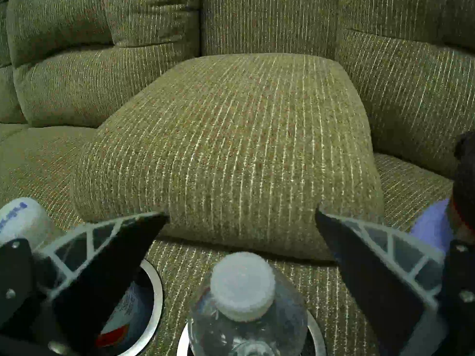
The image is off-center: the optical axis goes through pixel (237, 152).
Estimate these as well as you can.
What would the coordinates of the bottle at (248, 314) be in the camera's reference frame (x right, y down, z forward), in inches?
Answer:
(0.2, 2.4, 3.3)
